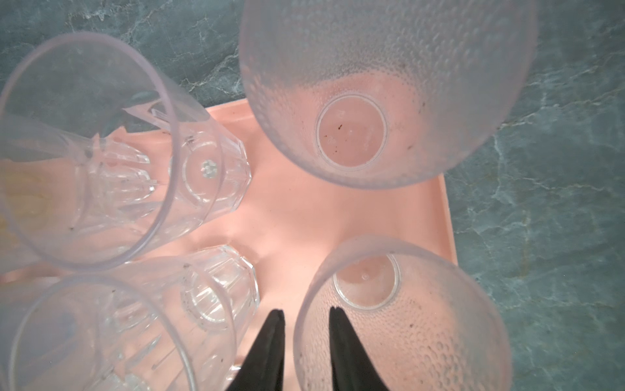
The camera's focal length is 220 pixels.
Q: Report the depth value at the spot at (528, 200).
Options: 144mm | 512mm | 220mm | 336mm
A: 144mm
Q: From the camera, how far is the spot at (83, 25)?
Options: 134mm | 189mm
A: 189mm
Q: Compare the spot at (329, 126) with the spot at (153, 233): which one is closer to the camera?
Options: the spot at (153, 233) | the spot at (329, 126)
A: the spot at (153, 233)
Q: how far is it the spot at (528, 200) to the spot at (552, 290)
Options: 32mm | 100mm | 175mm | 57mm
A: 57mm
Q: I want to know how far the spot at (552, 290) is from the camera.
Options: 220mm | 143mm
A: 143mm
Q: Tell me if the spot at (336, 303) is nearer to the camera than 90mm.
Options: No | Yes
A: No
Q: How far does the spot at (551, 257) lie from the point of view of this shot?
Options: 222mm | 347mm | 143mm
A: 143mm
